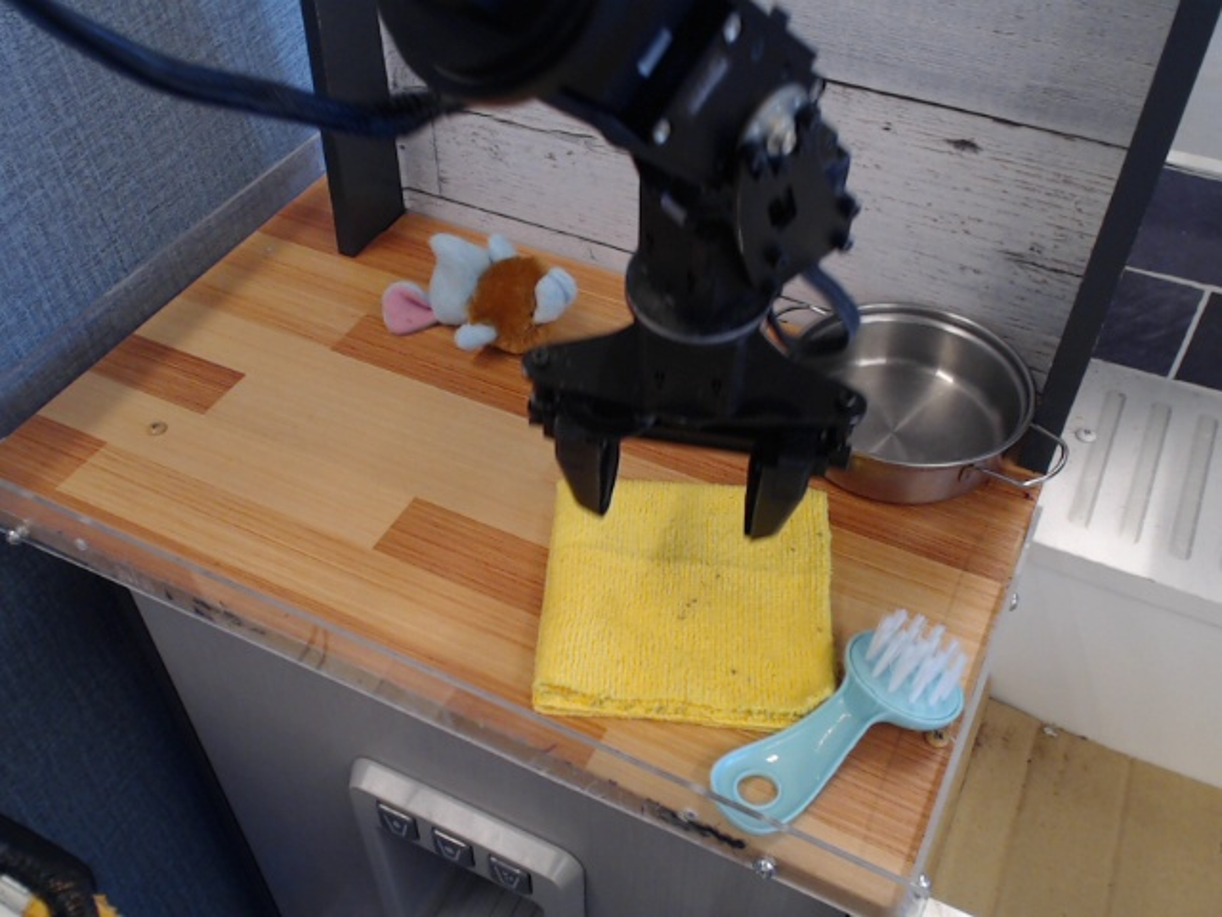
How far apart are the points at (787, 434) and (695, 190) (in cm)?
9.8
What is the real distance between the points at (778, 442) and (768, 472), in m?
0.010
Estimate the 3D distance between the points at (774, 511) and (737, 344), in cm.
8.0
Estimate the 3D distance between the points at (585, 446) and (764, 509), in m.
0.062
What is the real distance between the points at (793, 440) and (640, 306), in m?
0.075
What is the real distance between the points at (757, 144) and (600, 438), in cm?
13.4
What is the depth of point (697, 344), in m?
0.298
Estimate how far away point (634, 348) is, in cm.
35.1
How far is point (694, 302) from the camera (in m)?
0.293
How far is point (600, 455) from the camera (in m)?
0.361
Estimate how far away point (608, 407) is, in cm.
36.2
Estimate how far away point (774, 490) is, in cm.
36.0
